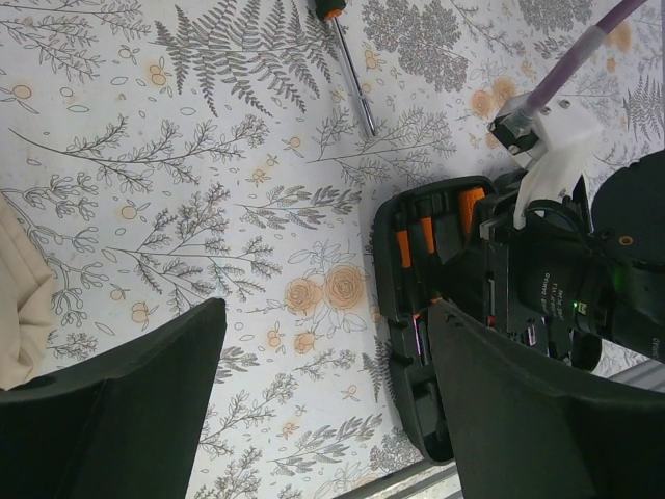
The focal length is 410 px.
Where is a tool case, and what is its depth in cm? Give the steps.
Position in the image: (423, 224)
Edges: (400, 417), (438, 182)
Size in the image = √((438 - 400)² + (417 - 182)²) = 238 px
Actual size ≈ 21.4 cm
Depth = focal length × actual size / size in the image = 410 × 21.4 / 238 = 36.9 cm
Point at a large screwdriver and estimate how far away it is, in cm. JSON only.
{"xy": [326, 15], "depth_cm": 32.0}
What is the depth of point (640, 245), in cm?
15.5
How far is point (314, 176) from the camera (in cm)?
33.2
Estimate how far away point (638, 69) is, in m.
0.59
